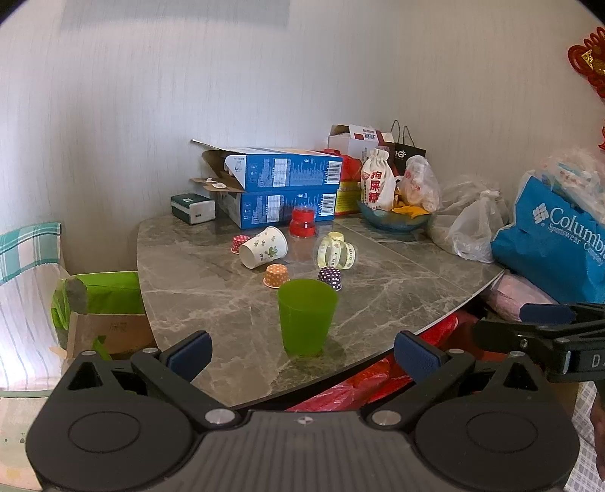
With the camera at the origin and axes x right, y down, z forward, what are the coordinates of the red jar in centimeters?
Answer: (0.3, -13.1, 68.1)
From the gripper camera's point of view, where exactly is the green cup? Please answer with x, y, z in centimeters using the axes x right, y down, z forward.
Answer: (0.7, 4.0, 34.1)
